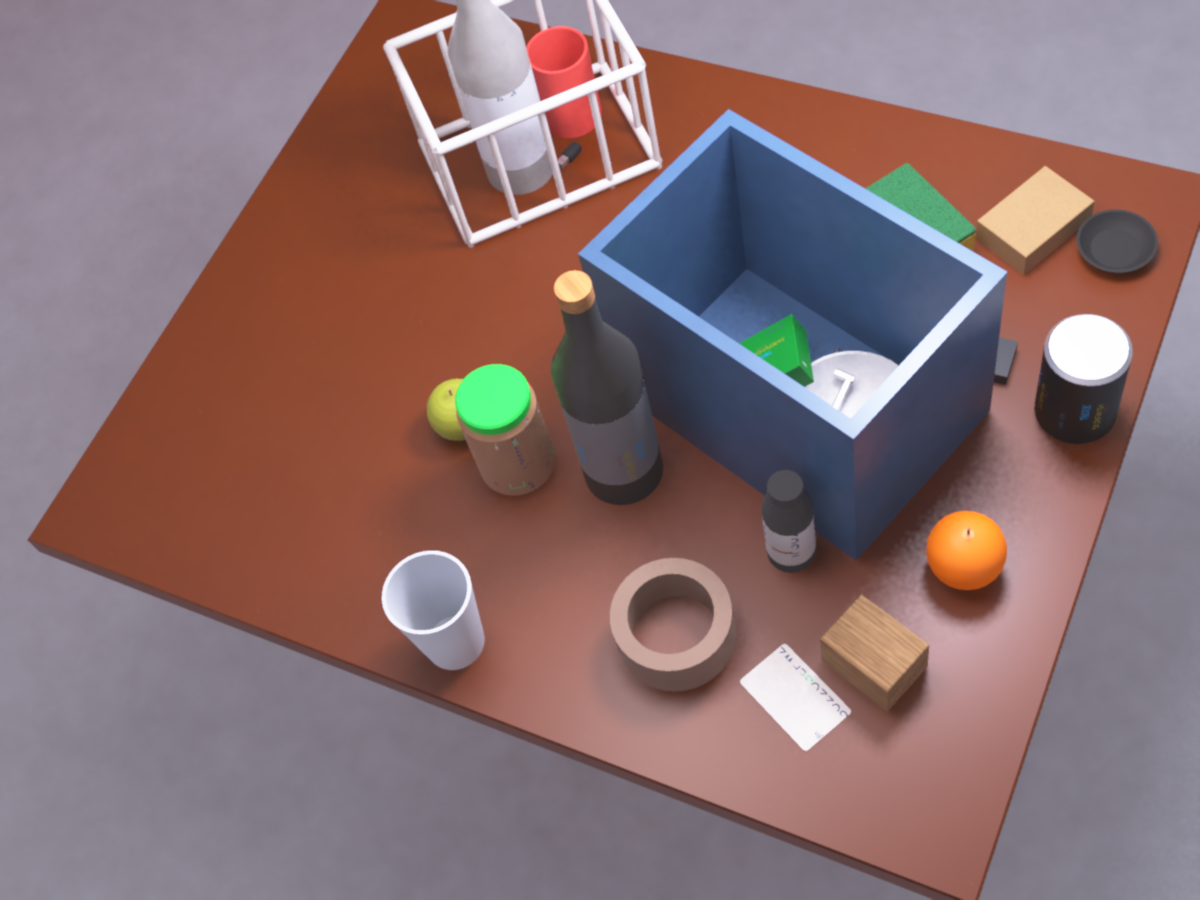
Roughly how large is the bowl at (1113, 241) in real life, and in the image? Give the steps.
Real span ≈ 7.5 cm
Endpoints: (1077, 241), (1157, 241)
Span in pixels = 1157 - 1077 = 80 px
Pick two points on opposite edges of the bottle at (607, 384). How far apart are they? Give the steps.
Real span ≈ 7.4 cm
Endpoints: (559, 400), (642, 374)
Span in pixels = √((642 - 559)² + (400 - 374)²) = 87 px
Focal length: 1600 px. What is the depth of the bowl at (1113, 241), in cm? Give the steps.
Distance from the camera = focal length × real span / span in pixels = 1600 × 7.5 / 80 = 150.0 cm
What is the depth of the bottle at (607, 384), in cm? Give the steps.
Distance from the camera = focal length × real span / span in pixels = 1600 × 7.4 / 87 = 136.1 cm
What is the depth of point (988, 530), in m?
1.37
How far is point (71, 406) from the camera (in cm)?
255.9
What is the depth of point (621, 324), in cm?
142.7
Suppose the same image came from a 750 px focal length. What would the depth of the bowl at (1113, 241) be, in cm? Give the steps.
Distance from the camera = focal length × real span / span in pixels = 750 × 7.5 / 80 = 70.3 cm
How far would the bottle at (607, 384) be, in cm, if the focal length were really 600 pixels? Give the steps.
Distance from the camera = focal length × real span / span in pixels = 600 × 7.4 / 87 = 51.0 cm
